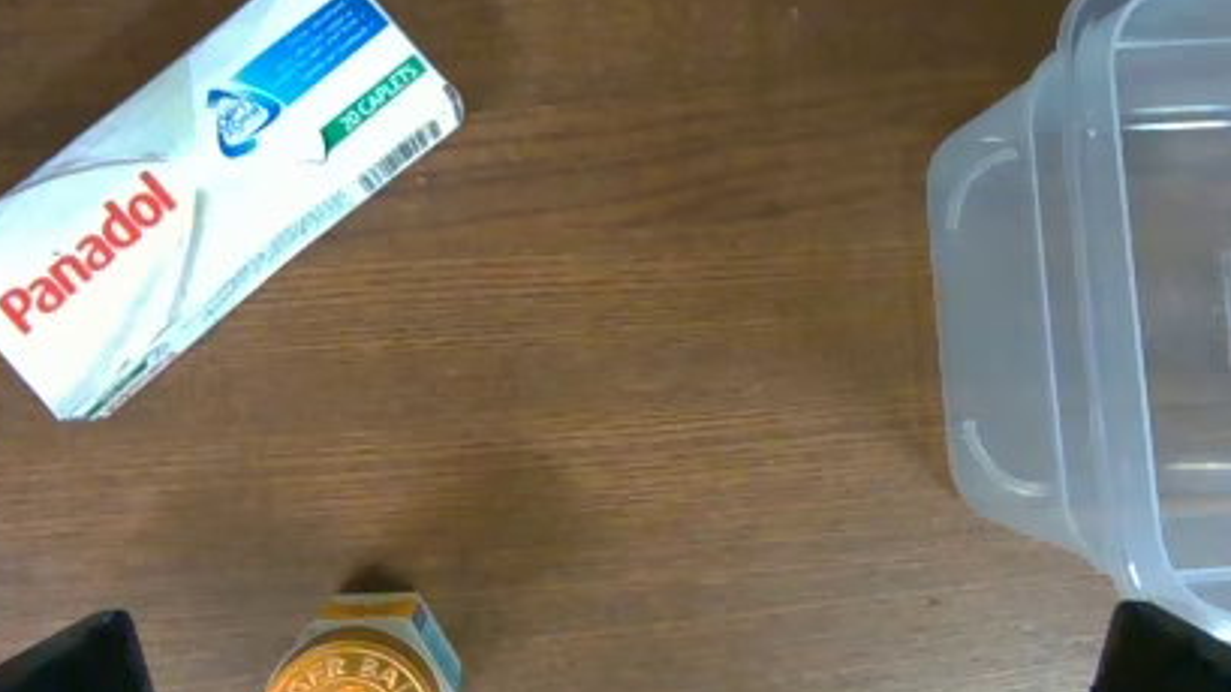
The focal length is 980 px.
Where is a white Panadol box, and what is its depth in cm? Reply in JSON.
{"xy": [97, 269], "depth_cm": 22.6}
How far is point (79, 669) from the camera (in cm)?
8.4
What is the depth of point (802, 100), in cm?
28.1
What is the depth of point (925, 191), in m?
0.28
